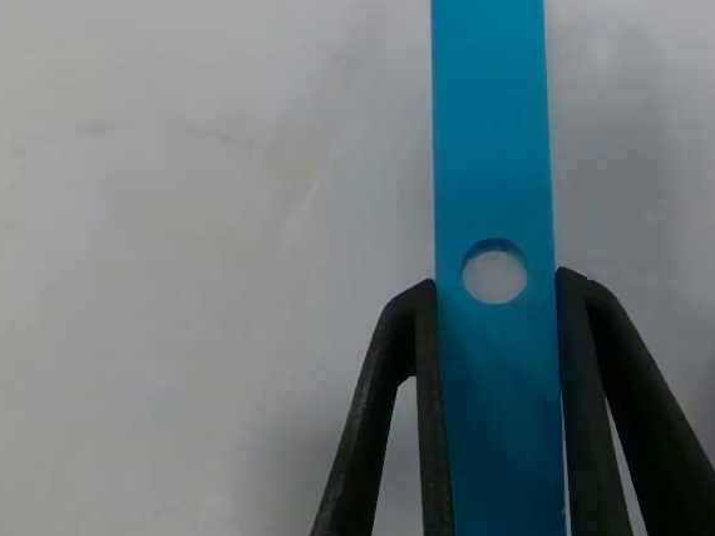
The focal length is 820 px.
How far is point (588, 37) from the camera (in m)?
0.162
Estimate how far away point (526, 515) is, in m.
0.124
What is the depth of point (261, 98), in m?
0.160
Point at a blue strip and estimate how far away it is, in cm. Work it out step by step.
Position in the image: (491, 128)
Endpoints: (438, 306), (555, 300)
Size in pixels = sqrt((555 - 438)^2 + (306 - 300)^2) = 117 px
True size ≈ 1.8 cm
Distance = focal length * true size / size in pixels = 820 * 1.8 / 117 = 12.6 cm
